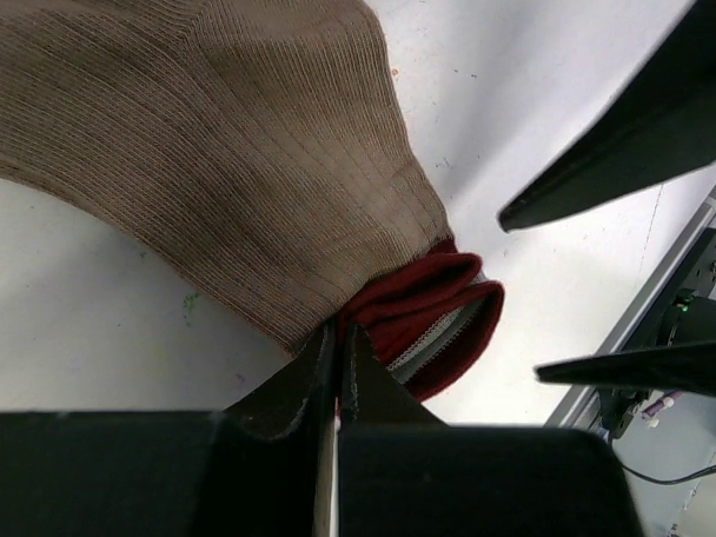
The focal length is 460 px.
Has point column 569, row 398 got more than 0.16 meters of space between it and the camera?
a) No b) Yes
b

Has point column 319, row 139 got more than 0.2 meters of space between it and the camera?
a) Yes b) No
b

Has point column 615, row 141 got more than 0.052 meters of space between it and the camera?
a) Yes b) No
a

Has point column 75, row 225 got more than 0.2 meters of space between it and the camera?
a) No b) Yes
a

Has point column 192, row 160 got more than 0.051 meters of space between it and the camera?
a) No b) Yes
b

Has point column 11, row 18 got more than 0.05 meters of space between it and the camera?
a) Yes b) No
a

